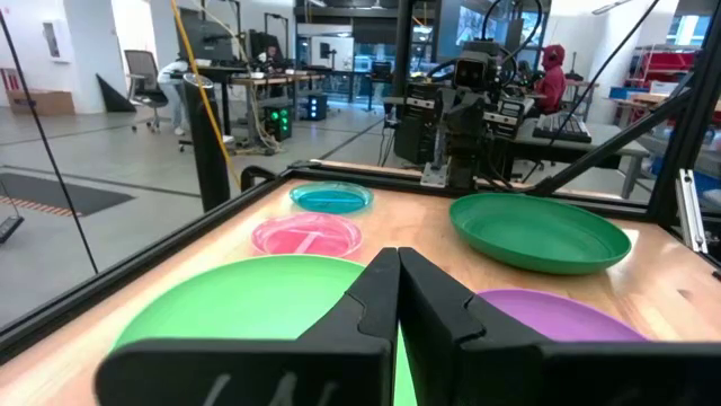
How far past the fingertips, in the pointing direction, is the translucent pink plate seen at (x=306, y=232)? Answer: The translucent pink plate seen at (x=306, y=232) lies ahead of the gripper tips, along the gripper axis, by 40.0 cm.
For the next grasp on the translucent pink plate seen at (x=306, y=232), shift left or shift right? Answer: To center on the translucent pink plate seen at (x=306, y=232), the arm must translate left.
